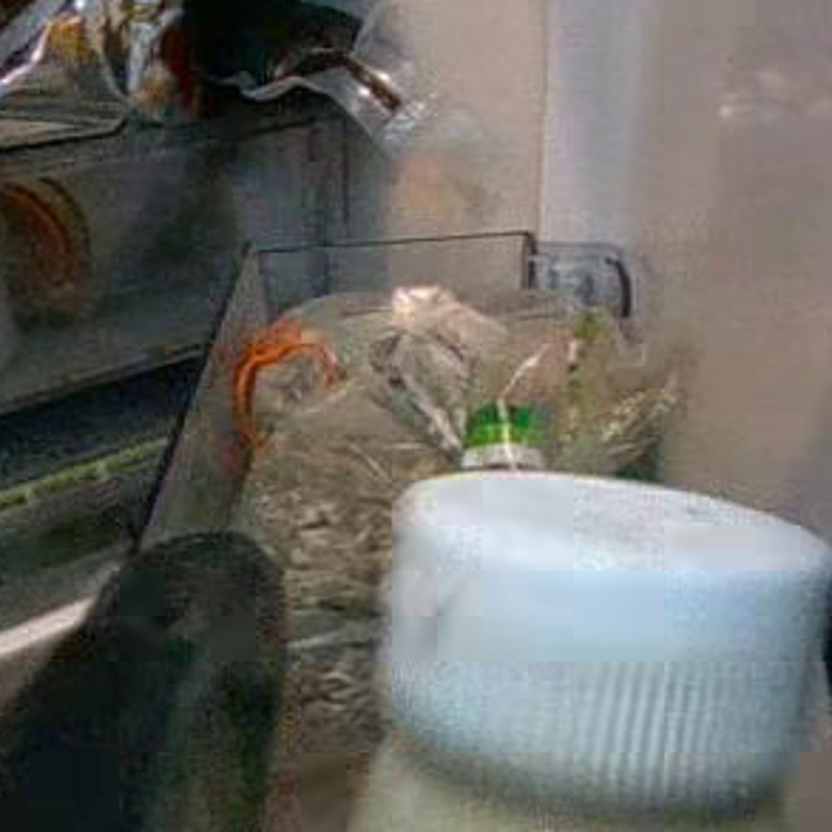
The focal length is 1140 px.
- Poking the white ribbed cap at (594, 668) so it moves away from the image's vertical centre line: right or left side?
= left
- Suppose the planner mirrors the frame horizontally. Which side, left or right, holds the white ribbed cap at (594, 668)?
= left
